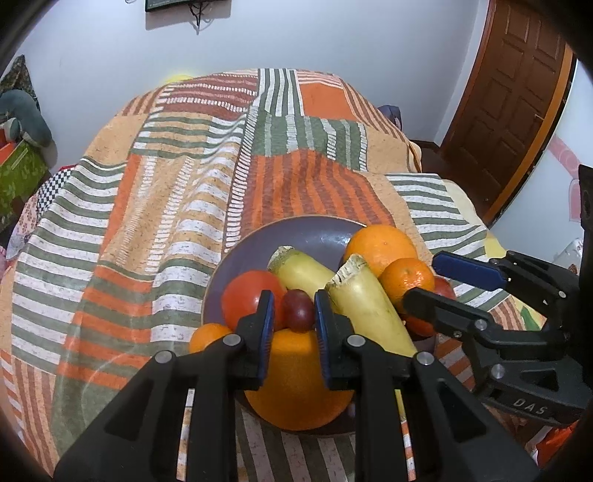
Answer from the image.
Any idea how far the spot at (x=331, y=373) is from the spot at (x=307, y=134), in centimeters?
About 34.7 centimeters.

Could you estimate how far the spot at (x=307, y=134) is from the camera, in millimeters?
The spot at (x=307, y=134) sits about 340 millimeters away.

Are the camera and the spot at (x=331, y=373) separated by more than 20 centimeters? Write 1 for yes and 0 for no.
0

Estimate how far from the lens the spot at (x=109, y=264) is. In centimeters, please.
Maybe 15.7 centimeters.

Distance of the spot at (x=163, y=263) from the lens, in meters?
It's roughly 0.174 meters from the lens.

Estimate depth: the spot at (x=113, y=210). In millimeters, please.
The camera is 213 millimeters from the spot at (x=113, y=210).

